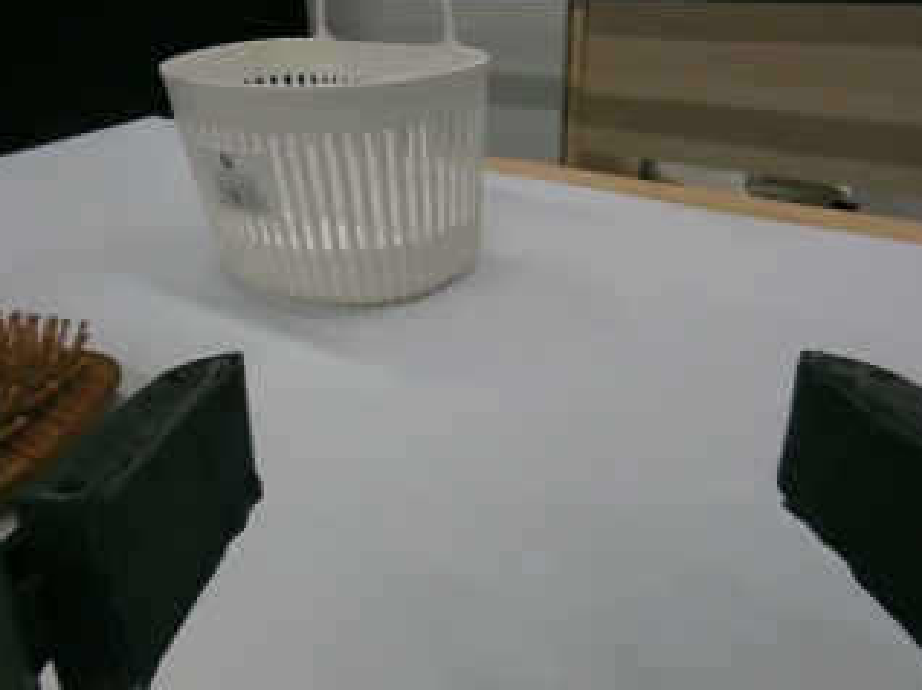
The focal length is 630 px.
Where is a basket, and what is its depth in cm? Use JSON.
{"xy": [334, 126], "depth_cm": 24.6}
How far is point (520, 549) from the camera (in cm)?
17.7
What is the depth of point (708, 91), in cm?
129.6
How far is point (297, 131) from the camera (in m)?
0.25
